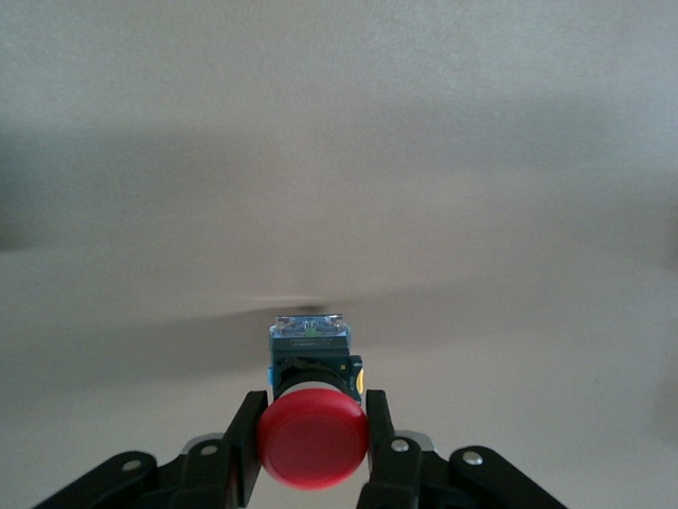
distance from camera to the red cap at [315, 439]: 134 millimetres.
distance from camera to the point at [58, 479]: 235 millimetres.
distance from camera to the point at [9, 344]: 201 millimetres.
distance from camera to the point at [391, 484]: 93 millimetres.
